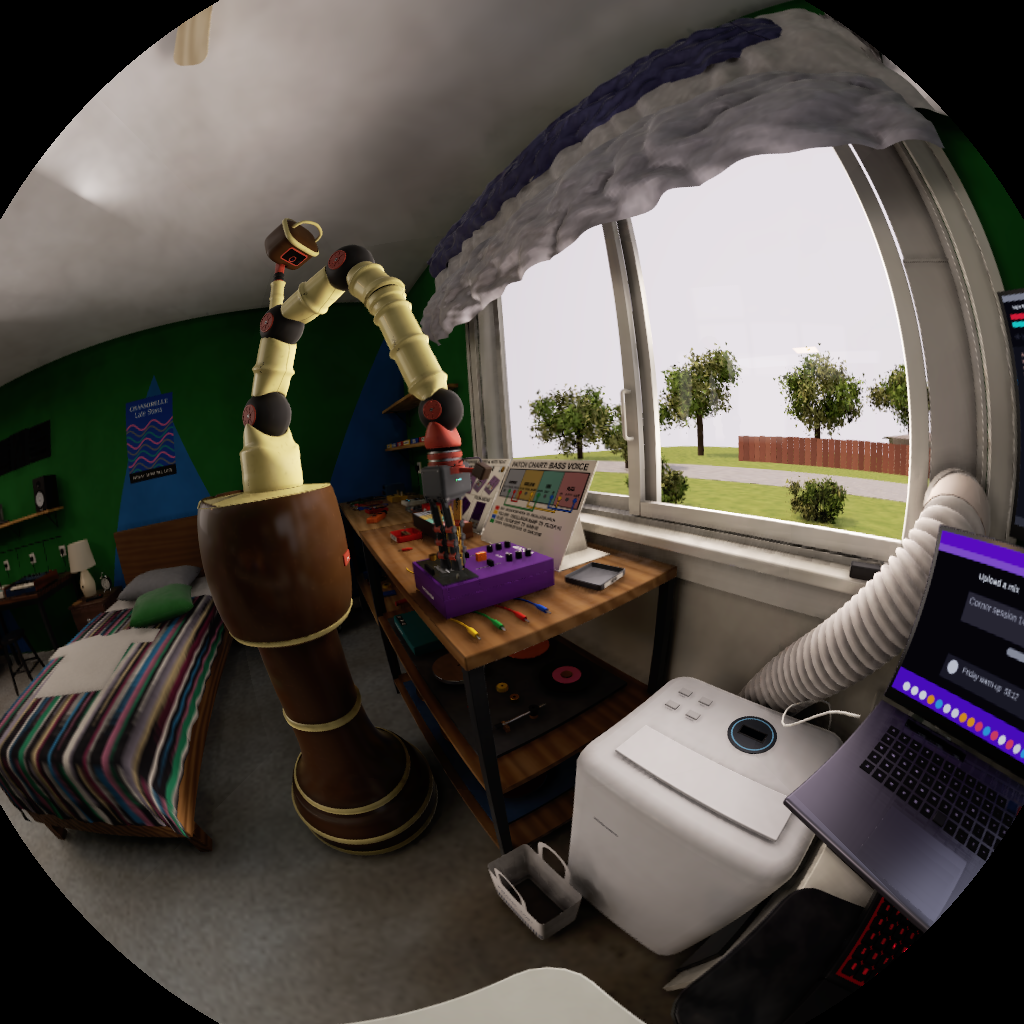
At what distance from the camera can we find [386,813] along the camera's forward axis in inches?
29.80

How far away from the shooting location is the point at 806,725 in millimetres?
412

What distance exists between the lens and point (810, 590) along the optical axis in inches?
21.31

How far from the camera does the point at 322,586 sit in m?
0.698

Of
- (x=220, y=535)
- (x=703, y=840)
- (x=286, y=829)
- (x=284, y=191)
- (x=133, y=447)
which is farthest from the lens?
(x=133, y=447)

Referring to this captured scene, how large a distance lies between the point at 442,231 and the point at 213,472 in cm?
225.9

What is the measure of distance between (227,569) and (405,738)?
3.793ft

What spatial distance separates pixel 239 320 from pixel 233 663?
2488 mm

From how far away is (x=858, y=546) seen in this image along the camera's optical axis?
48.1cm

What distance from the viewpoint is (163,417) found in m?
1.652

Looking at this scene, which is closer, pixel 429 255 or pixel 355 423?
pixel 429 255

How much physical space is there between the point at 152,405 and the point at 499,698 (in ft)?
9.903

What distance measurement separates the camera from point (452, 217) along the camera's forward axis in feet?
4.697

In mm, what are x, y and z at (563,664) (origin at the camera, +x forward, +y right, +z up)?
(1066, 166, -491)

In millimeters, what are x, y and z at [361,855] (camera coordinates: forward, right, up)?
(697, -494, -1127)

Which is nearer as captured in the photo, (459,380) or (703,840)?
(703,840)

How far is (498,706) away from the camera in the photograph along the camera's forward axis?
0.918m

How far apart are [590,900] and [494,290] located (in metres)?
1.847

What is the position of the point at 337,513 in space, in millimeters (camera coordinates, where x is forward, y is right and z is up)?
(795, -425, -4)

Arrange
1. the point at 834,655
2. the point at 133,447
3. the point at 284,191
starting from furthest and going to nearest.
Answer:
the point at 133,447
the point at 284,191
the point at 834,655

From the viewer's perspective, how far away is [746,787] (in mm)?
337

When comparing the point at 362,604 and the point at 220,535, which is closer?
the point at 220,535

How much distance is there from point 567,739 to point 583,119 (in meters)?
1.661
